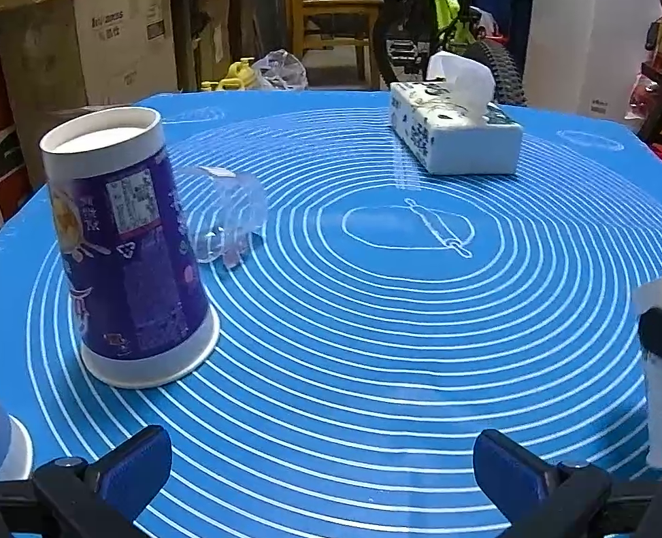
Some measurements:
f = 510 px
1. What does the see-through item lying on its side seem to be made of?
It seems to be made of clear plastic.
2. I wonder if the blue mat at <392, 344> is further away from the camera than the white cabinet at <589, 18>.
No.
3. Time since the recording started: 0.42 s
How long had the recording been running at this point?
0.42 s
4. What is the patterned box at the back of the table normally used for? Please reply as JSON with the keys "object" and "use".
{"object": "tissue box", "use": "holding and dispensing paper tissues"}
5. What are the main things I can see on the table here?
Purple-and-white cup, clear plastic cup, tissue box, blue covering
